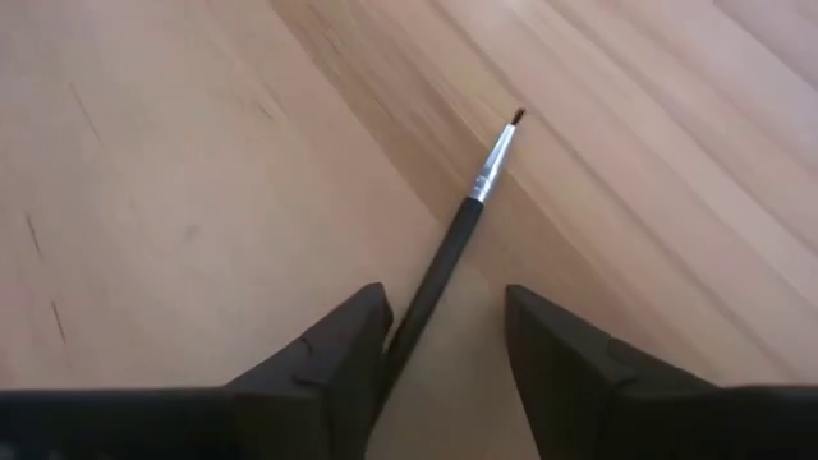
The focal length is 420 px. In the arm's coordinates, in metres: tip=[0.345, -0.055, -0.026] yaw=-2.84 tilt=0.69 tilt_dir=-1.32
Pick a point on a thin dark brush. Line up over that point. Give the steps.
Thin dark brush: at (472, 203)
Spot straight below the gripper: (445, 303)
Gap right in the image: about 0.005 m
Gap up in the image: about 0.024 m
Image right, in the arm's axes = (cos(yaw), sin(yaw)) = (cos(-2.84), sin(-2.84)) = (-0.955, -0.297)
Image up, in the arm's axes = (-sin(yaw), cos(yaw)) = (0.297, -0.955)
Move = gap right * image right + gap up * image up = 0.005 * (-0.955, -0.297) + 0.024 * (0.297, -0.955) = (0.002, -0.024) m
Target = tip + move = (0.345, -0.055) + (0.002, -0.024) = (0.347, -0.079) m
Length of the move = sqrt(0.002^2 + (-0.024)^2) = 0.024 m
Already lined up (within 0.02 m)? 0.024 >= 0.02, so no
